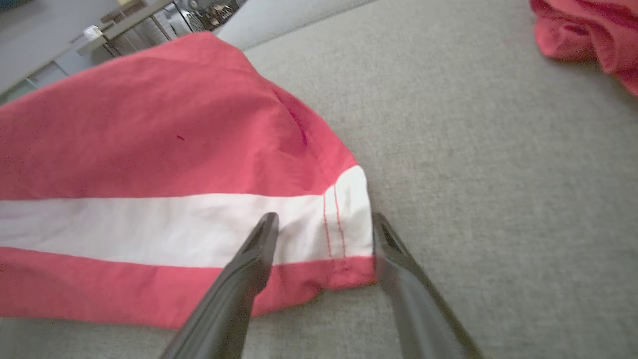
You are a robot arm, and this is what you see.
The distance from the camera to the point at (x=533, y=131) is 104 millimeters.
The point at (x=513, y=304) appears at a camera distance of 78 millimeters.
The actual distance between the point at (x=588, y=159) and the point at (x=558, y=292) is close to 61 millimeters.
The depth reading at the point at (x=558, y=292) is 77 millimeters.
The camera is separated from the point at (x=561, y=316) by 75 millimeters.
